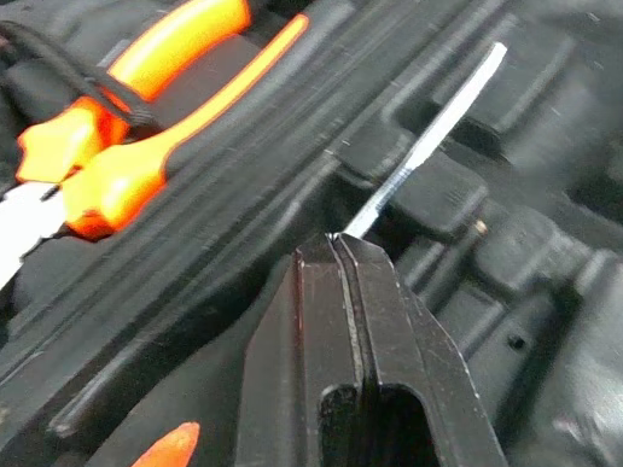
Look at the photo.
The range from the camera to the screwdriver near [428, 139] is 11.5 centimetres.
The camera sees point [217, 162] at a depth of 10.6 centimetres.
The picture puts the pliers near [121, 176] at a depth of 10.9 centimetres.
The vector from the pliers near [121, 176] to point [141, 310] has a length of 3.5 centimetres.
